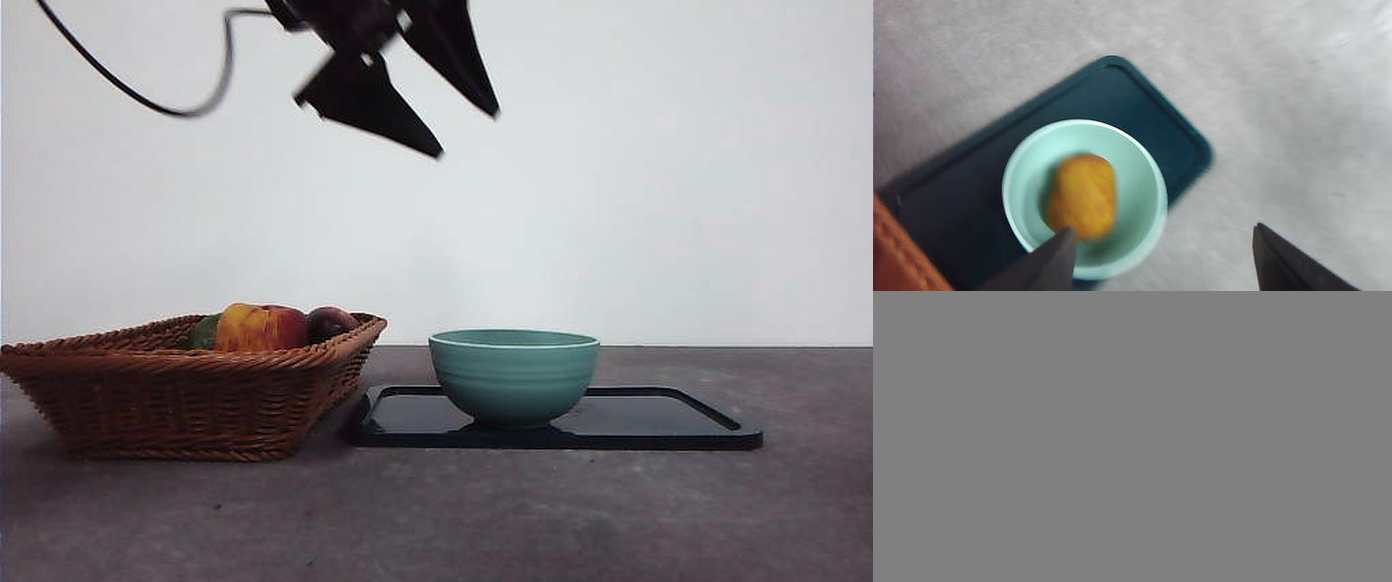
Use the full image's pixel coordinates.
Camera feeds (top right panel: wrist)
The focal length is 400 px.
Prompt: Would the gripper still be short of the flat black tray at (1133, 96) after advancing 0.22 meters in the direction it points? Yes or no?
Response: Yes.

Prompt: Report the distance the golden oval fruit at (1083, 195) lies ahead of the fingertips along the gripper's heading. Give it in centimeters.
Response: Roughly 17.9 centimeters.

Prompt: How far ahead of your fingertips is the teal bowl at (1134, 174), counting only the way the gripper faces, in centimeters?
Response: Roughly 21.5 centimeters.

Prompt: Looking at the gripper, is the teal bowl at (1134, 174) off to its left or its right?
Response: Left.

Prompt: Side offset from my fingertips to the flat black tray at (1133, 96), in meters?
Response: Left by 0.036 meters.

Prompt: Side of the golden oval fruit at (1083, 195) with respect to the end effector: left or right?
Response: Left.

